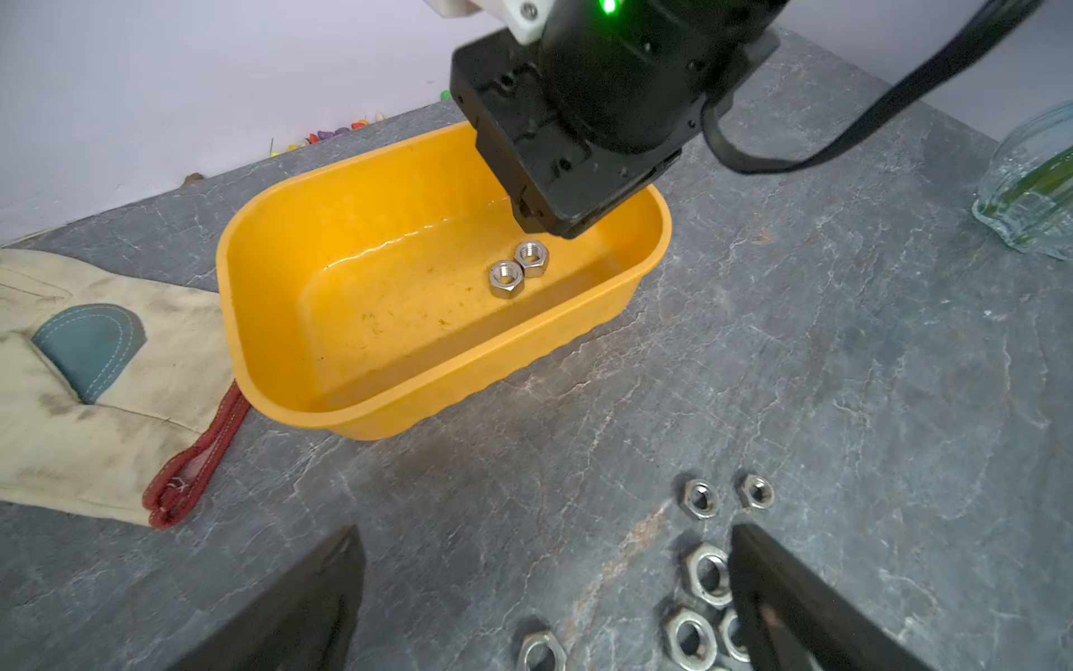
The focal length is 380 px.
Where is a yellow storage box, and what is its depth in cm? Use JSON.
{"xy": [370, 329], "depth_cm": 25.9}
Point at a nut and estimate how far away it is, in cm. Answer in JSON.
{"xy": [504, 275], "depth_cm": 27.8}
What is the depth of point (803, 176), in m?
0.352
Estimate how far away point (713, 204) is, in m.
0.331
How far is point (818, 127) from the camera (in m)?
0.391
